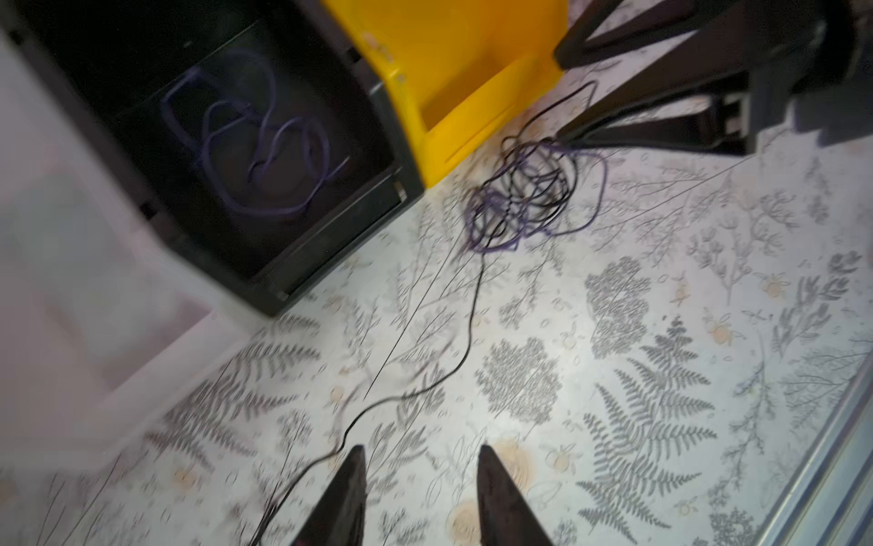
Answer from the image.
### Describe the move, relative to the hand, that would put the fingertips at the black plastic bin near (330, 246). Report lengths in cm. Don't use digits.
left five centimetres, then up three centimetres, then forward ten centimetres

